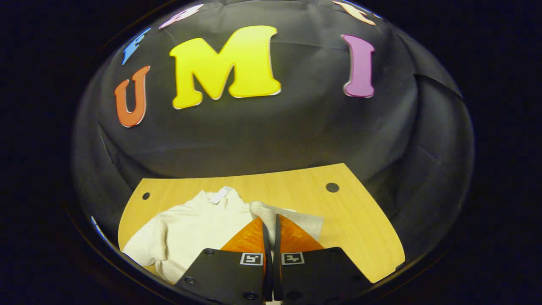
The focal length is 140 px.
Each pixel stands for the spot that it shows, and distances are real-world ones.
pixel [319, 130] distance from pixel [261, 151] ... 0.23 metres
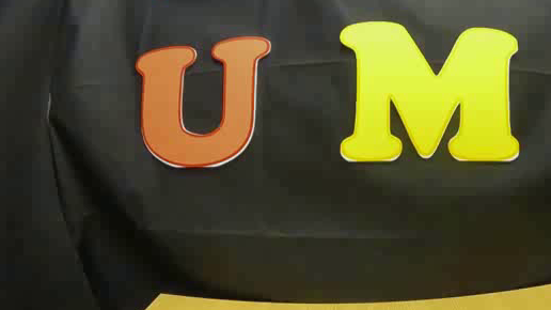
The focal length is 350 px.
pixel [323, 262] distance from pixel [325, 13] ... 0.57 metres
